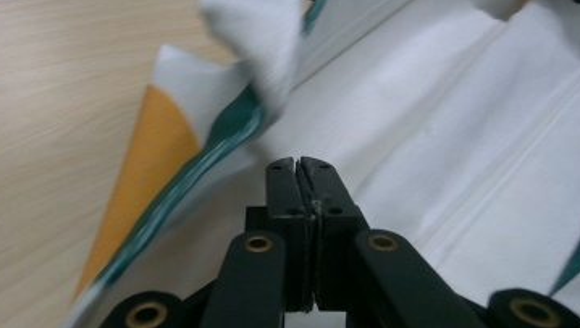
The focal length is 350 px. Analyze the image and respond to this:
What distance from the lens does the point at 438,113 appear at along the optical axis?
19.7cm

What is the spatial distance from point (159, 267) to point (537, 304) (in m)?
0.144

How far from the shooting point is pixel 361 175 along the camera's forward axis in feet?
0.577

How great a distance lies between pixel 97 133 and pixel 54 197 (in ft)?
0.176

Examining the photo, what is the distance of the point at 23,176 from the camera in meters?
0.203

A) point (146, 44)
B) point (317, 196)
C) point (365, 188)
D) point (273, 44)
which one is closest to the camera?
point (317, 196)

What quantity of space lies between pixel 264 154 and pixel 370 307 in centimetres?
10.5

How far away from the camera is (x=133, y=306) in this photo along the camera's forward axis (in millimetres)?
57

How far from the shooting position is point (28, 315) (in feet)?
0.540

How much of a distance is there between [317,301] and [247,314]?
0.032 meters

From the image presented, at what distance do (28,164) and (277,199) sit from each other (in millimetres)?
202

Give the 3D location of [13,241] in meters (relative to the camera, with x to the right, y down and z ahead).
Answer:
(-0.151, 0.042, 0.182)

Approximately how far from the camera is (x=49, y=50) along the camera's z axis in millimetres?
263

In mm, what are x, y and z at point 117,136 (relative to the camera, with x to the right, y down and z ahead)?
(-120, -19, 236)

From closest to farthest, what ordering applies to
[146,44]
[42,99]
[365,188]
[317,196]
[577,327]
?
[577,327], [317,196], [365,188], [42,99], [146,44]

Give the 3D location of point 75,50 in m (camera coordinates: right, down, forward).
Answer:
(-0.172, -0.091, 0.270)

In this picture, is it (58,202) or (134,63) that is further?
(134,63)

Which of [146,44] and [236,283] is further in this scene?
[146,44]

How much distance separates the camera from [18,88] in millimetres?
237

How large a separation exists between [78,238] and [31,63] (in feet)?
0.500

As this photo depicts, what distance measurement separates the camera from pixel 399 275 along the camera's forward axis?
0.062 m

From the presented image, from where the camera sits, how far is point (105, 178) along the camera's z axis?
0.217m

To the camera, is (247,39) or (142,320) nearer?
(142,320)
